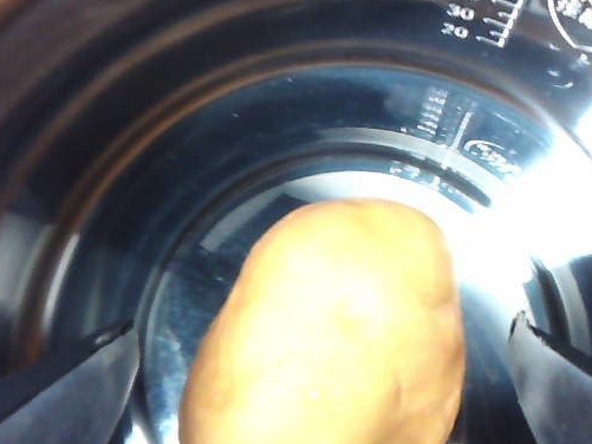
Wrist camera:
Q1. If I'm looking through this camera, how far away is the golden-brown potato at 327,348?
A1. 9.9 centimetres

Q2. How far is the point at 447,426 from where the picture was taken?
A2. 10.7 centimetres

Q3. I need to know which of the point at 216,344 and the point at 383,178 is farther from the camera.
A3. the point at 383,178

